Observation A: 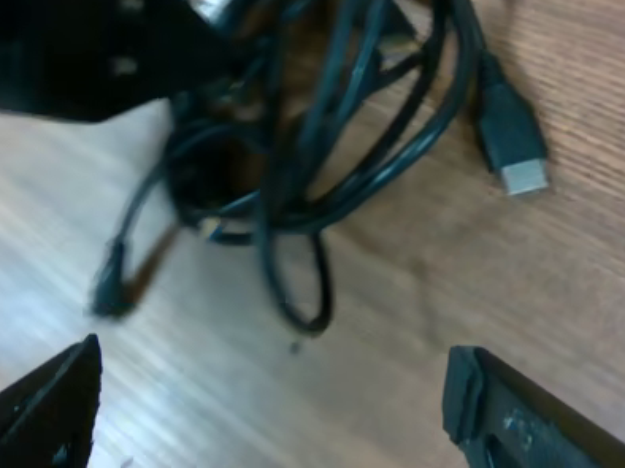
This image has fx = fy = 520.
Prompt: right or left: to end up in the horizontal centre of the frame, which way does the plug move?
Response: Left

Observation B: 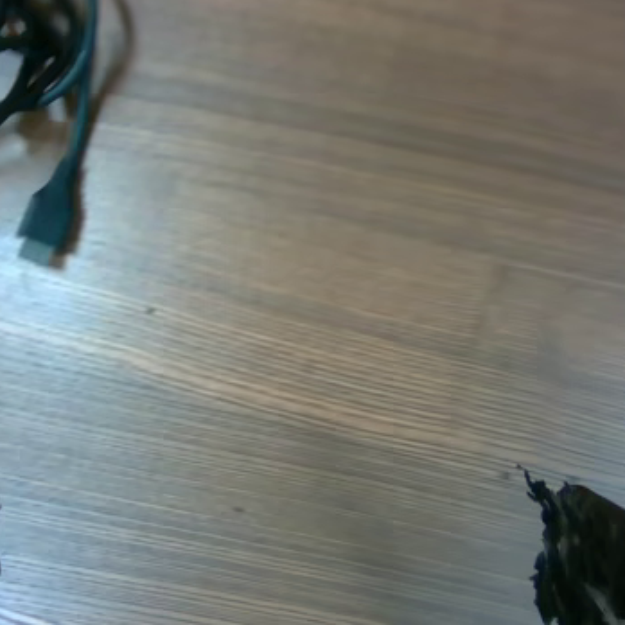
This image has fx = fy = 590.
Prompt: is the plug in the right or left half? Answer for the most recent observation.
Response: Left

